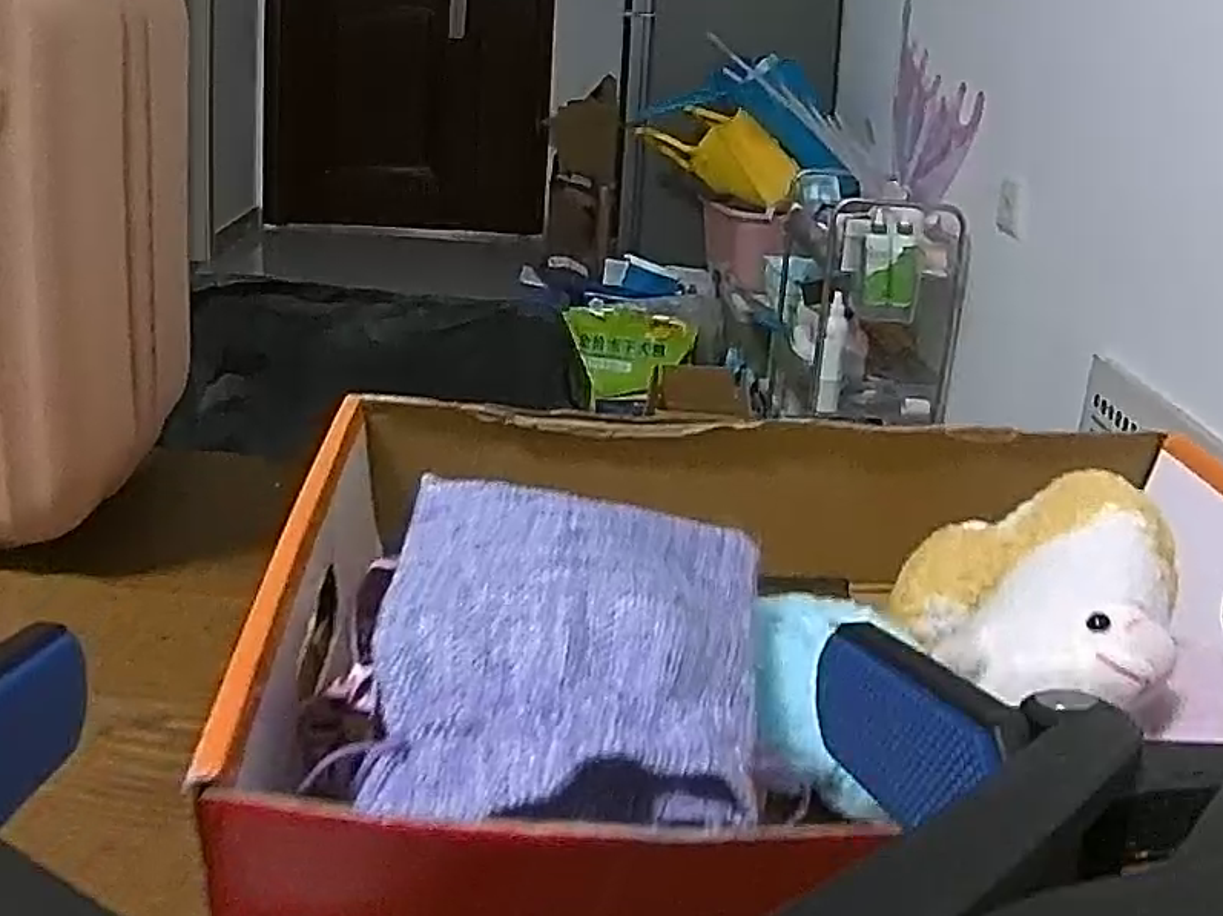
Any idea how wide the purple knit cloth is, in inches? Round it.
3 inches
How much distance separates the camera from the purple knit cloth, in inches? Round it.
9 inches
